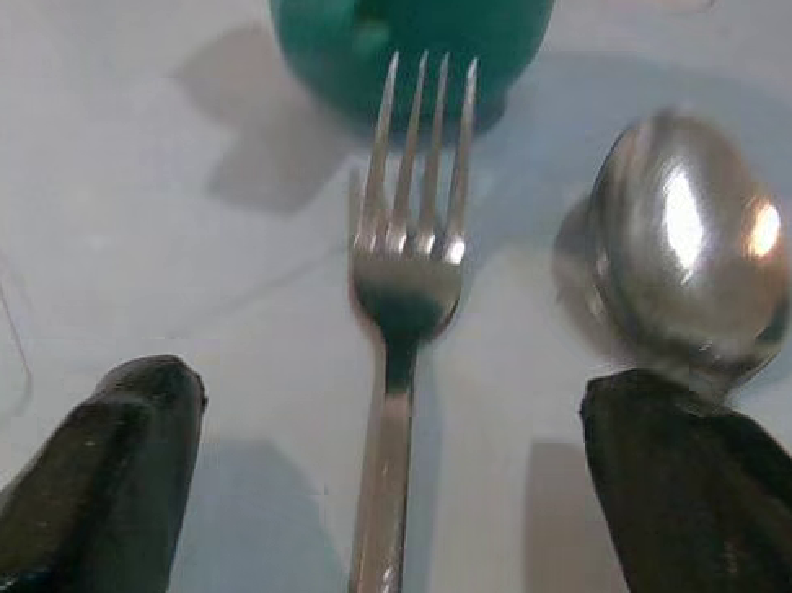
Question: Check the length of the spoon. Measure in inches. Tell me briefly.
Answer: About 2.1 in.

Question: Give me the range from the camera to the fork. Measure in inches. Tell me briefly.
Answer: Maybe 5.3 in.

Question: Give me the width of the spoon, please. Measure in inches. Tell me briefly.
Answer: roughly 1.5 in

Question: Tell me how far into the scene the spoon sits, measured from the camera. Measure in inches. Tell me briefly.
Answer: The depth is 4.9 in.

